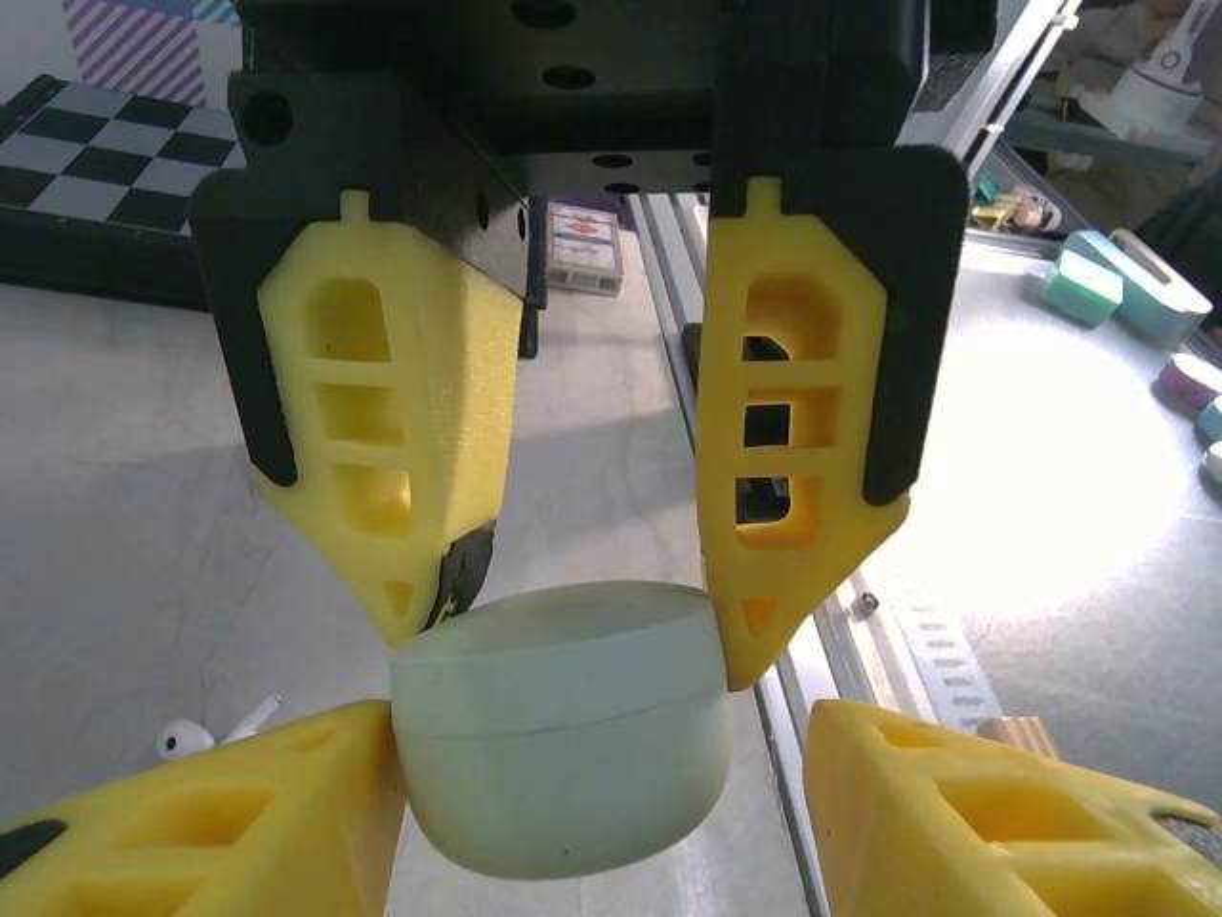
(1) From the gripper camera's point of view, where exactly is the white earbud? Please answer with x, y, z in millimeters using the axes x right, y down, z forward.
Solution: (-158, 105, 284)
